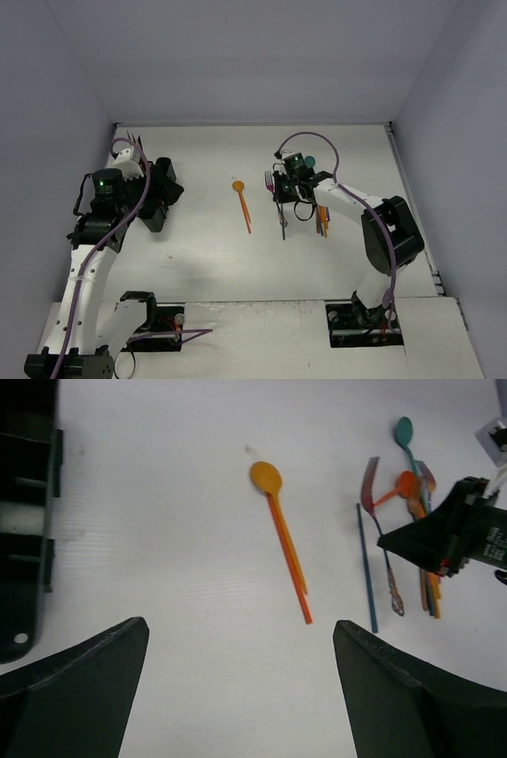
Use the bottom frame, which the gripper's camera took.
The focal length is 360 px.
What's the z-distance of the orange spoon at (266, 476) from the camera?
A. 276 mm
B. 448 mm
Answer:
B
Tell me how far into the scene pixel (6, 571) sits, measured from the camera.
A. 309 mm
B. 184 mm
Answer:
A
What is the Euclidean distance between the orange spoon at (266, 476) and pixel (6, 571)?
A. 293 mm
B. 713 mm
C. 457 mm
Answer:
A
How far away does pixel (179, 717) sit from the point where this was shot?
A. 680 mm
B. 1293 mm
C. 358 mm
Answer:
C
